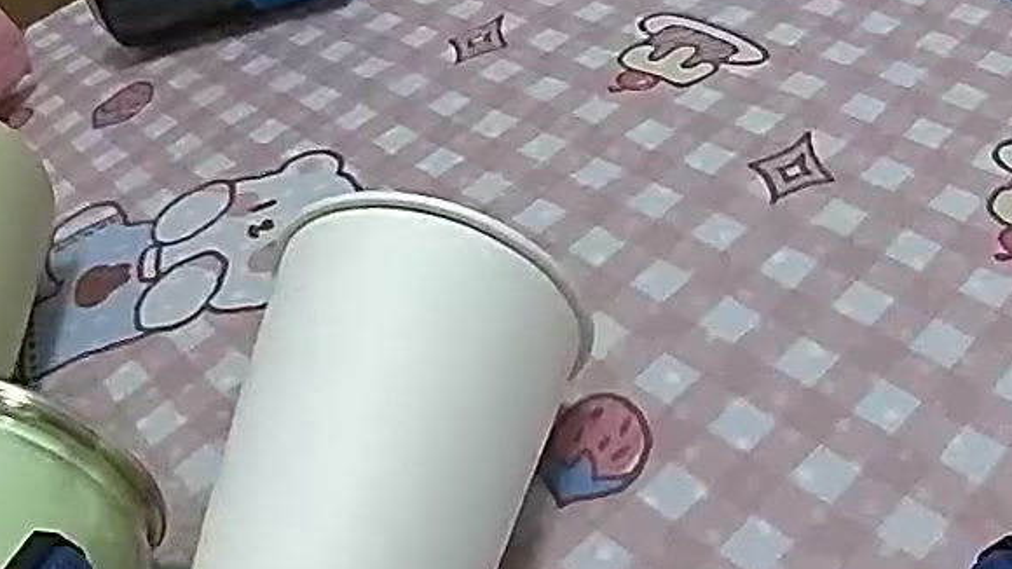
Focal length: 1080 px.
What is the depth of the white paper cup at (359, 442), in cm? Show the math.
True span ≈ 5.8 cm
Endpoints: (238, 408), (528, 491)
Span in pixels = √((528 − 238)² + (491 − 408)²) = 302 px
Depth = focal length × true span / span in pixels = 1080 × 5.8 / 302 = 20.7 cm
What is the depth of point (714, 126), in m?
0.336
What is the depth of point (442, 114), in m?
0.373
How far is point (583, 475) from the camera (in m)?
0.244
